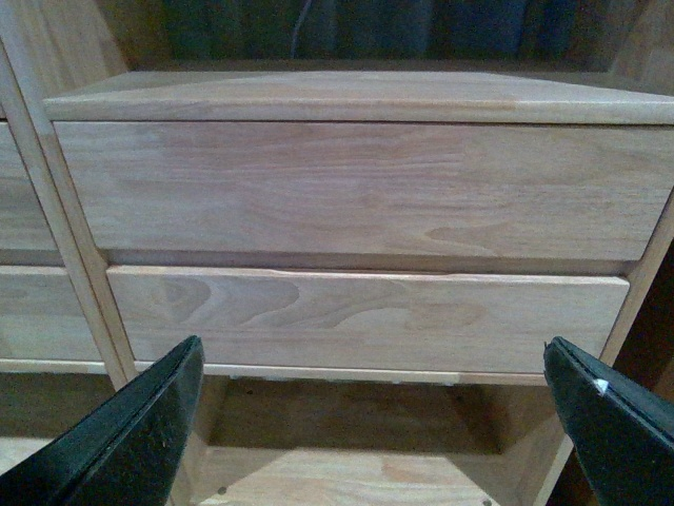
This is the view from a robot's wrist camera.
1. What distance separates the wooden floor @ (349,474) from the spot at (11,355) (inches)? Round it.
About 22 in
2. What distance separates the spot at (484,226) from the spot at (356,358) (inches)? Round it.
About 8 in
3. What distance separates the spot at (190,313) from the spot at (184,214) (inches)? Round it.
About 5 in
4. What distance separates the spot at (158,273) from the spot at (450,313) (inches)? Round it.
About 12 in
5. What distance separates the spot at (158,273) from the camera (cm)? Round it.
About 45 cm
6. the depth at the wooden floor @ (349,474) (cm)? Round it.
About 76 cm
